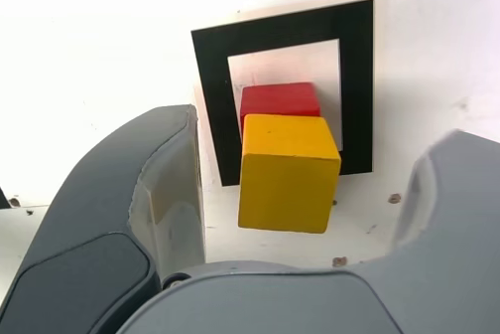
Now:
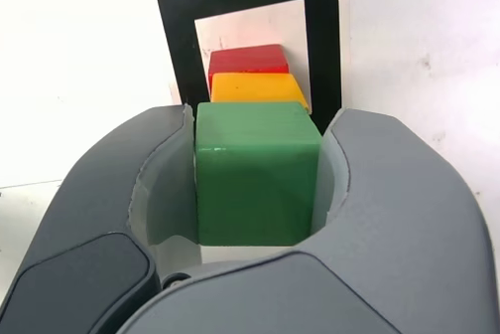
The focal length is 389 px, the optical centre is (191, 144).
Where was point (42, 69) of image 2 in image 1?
[77, 97]
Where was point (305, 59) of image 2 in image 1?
[337, 96]
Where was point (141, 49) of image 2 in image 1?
[174, 82]
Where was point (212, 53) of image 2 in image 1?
[244, 88]
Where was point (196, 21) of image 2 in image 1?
[230, 58]
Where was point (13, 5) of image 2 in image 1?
[53, 37]
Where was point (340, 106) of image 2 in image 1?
[371, 144]
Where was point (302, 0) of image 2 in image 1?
[336, 40]
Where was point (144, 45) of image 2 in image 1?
[177, 78]
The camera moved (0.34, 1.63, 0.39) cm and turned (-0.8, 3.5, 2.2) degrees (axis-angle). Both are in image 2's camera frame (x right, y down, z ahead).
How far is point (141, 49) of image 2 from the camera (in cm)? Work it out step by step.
Same point in image 1: (174, 82)
Lens distortion: small
With the camera's turn undone = (174, 82) rotated by (0.8, -3.5, -2.2) degrees = (148, 77)
Disparity in y = 77 - 49 = 28 px
Pixels from centre = 77 - 144 = -67 px
Depth = (focal length * move down - pixels from centre * move ahead) / disparity = (389 * 1.63 - (-67) * 0.39) / 28 = (634.07 - (-26.13)) / 28 = 660.2 / 28 = 23.6 cm
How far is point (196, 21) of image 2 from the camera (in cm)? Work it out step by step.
Same point in image 1: (230, 58)
Lens distortion: small
With the camera's turn undone = (230, 58) rotated by (0.8, -3.5, -2.2) degrees = (203, 52)
Disparity in y = 52 - 21 = 31 px
Pixels from centre = 52 - 144 = -92 px
Depth = (focal length * move down - pixels from centre * move ahead) / disparity = (389 * 1.63 - (-92) * 0.39) / 31 = (634.07 - (-35.88)) / 31 = 669.95 / 31 = 21.6 cm
